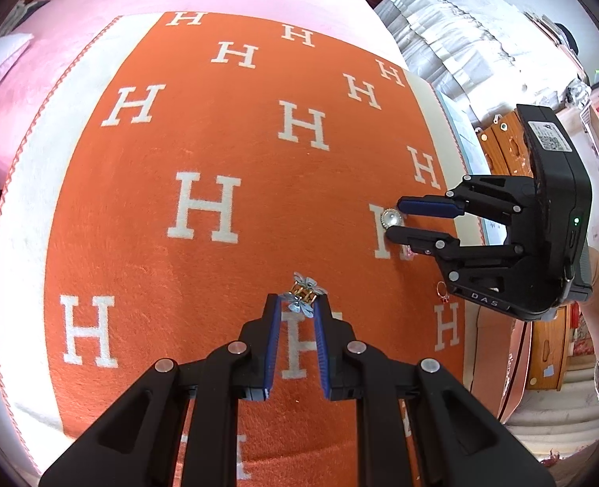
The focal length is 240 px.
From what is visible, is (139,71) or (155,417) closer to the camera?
(155,417)

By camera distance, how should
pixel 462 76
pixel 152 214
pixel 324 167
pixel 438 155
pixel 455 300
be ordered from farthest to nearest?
pixel 462 76, pixel 438 155, pixel 455 300, pixel 324 167, pixel 152 214

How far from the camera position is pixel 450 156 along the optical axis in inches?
11.05

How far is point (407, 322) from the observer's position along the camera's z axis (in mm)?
187

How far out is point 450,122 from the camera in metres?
0.319

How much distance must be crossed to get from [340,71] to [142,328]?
0.323 m

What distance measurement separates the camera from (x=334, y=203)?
186 millimetres

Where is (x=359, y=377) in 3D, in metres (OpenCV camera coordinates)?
(0.019, 0.044, 0.069)

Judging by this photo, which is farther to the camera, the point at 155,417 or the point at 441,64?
the point at 441,64

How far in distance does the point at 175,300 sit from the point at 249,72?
211mm

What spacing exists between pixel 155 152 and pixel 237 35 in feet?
0.630

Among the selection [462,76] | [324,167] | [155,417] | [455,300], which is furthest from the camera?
[462,76]

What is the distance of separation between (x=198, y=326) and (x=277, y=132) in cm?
15.7

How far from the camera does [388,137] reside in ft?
0.769

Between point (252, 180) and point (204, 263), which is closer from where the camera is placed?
point (204, 263)

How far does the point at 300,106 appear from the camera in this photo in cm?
20.0

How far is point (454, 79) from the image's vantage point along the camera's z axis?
0.852m

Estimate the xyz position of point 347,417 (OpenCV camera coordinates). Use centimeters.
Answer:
(3.7, 13.4, 14.9)

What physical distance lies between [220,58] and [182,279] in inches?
8.45

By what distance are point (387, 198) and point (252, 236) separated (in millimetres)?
128

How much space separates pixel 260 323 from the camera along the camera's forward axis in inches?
3.73

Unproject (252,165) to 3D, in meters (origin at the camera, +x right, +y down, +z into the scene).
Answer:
(-0.035, -0.057, 0.169)

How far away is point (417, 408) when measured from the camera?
55 mm
